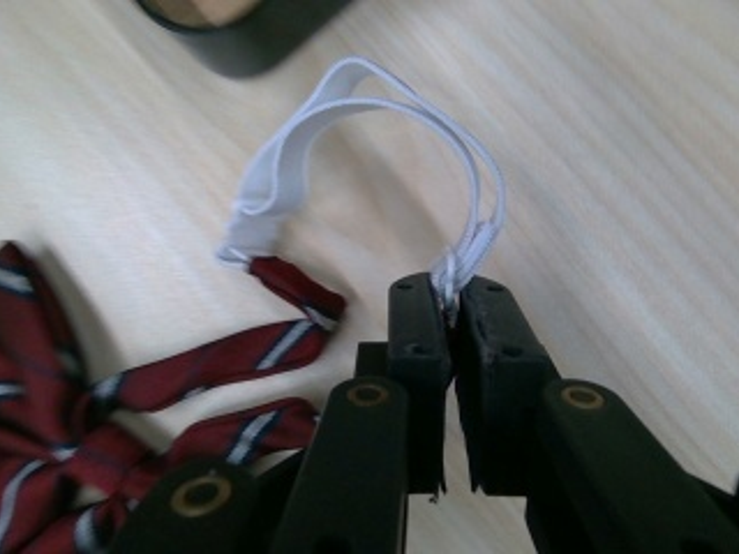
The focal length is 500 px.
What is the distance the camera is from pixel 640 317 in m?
0.140

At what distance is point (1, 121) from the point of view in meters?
0.157

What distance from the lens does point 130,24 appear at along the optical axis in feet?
0.504

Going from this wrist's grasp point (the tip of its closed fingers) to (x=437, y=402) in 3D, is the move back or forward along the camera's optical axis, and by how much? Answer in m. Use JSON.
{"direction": "back", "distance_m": 0.036}

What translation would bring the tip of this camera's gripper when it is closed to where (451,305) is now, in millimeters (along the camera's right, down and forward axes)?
(3, 0, -6)

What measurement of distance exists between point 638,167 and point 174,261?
0.139m

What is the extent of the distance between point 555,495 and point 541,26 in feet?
0.429

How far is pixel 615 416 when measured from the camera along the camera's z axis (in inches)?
2.51

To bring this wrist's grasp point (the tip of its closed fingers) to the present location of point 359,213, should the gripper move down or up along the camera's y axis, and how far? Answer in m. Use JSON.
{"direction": "up", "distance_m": 0.025}

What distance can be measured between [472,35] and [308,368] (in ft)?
0.356

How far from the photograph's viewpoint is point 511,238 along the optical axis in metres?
0.143

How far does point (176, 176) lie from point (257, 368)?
0.203ft

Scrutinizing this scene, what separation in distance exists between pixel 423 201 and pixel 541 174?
0.035 meters

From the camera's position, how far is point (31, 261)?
0.496ft

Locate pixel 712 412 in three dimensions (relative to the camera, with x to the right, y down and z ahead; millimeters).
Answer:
(98, 39, 138)

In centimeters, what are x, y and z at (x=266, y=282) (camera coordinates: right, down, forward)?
(-2.9, 0.2, 14.6)

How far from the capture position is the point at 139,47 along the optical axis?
153 millimetres

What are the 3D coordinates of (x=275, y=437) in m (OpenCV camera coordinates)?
(-0.026, 0.045, 0.141)

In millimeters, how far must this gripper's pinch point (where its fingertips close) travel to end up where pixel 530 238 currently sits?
48

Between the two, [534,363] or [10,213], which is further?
[10,213]

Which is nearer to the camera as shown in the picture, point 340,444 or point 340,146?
point 340,444

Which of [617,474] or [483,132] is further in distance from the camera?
[483,132]

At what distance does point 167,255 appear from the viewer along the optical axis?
0.153 m

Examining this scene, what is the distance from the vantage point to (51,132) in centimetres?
15.6

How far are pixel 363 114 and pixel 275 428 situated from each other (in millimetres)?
93
